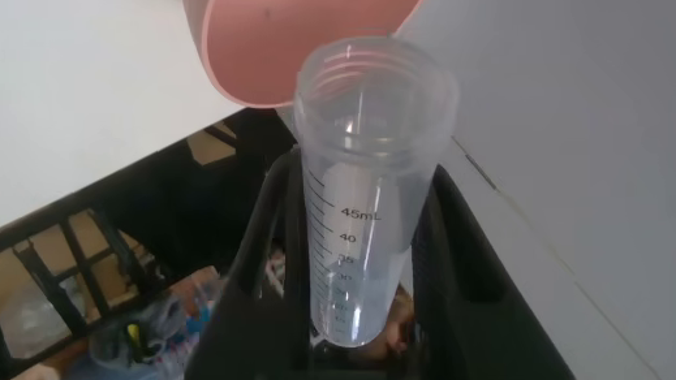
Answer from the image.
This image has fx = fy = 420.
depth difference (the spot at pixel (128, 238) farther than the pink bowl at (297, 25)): 52.9 centimeters.
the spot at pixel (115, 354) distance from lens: 71.6 centimeters.
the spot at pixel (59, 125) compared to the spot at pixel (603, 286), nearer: The spot at pixel (59, 125).
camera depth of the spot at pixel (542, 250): 38.2 centimeters.
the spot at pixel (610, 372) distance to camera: 38.4 centimeters.
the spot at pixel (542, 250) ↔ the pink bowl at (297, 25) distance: 28.4 centimeters.
